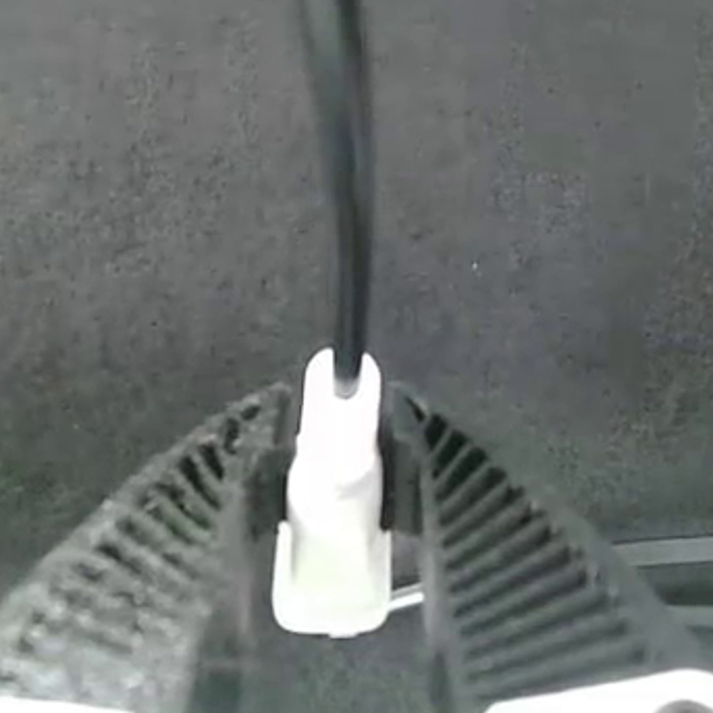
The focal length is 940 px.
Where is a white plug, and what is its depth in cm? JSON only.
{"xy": [335, 549], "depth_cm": 12.3}
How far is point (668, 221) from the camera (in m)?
0.204
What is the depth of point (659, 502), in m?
0.195
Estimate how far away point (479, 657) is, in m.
0.085
